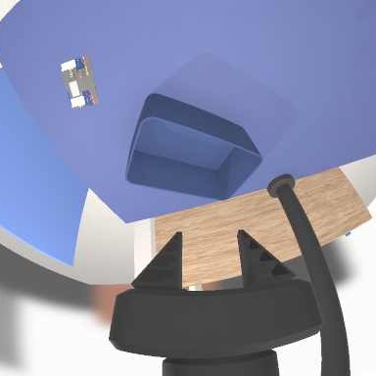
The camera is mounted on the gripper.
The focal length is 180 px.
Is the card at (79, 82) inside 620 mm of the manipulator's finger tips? yep
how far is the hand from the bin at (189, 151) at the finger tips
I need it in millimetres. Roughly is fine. about 253 mm
